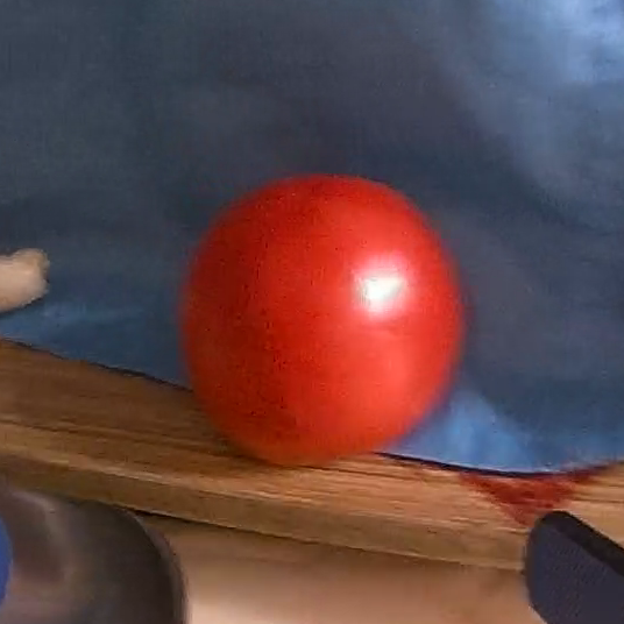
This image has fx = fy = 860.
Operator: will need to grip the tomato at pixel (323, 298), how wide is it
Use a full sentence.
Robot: To fit around the tomato at pixel (323, 298), the fingers should spread 2.7 in.
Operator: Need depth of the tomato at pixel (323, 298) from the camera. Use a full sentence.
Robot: From the look of it, the tomato at pixel (323, 298) is 7.5 in from the camera.
